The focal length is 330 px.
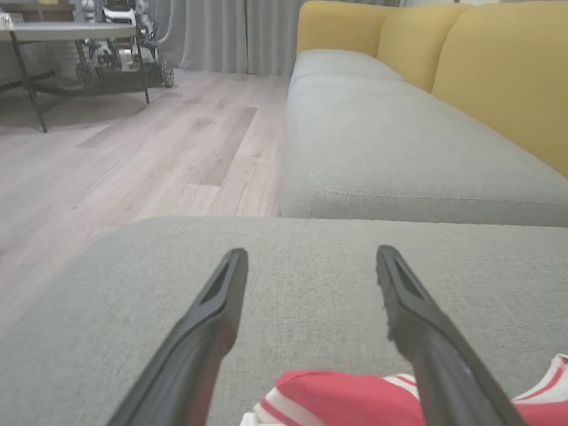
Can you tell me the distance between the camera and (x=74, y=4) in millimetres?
2459

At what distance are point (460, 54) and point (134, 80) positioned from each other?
214.0 centimetres

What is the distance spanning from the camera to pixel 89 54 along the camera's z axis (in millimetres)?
2373

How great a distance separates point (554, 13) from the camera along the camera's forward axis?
2.393ft

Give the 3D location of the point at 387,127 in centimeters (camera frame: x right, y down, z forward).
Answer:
(23.7, -19.6, 73.8)

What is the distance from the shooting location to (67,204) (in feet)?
3.679

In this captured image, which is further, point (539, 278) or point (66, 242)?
point (66, 242)

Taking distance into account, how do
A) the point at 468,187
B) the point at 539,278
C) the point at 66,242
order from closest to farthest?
1. the point at 539,278
2. the point at 468,187
3. the point at 66,242

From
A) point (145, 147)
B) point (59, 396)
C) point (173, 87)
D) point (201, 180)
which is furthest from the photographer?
point (173, 87)

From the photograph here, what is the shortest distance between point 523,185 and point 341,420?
1.902 ft

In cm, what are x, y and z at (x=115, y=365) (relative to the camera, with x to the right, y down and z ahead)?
(-11.4, 10.4, 23.2)

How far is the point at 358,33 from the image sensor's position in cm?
232.7

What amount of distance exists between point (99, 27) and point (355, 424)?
2.070m

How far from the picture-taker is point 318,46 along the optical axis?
2464 millimetres

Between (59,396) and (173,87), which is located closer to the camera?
(59,396)

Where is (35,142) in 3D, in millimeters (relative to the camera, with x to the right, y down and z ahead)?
(-1153, -330, 1574)

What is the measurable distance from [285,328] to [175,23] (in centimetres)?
367.2

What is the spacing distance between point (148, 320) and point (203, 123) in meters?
1.744

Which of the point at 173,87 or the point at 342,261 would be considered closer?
the point at 342,261

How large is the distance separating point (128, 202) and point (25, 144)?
2.680 ft

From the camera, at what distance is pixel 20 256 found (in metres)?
0.904

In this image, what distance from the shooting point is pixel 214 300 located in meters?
0.082

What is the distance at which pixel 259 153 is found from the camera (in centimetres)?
152.9
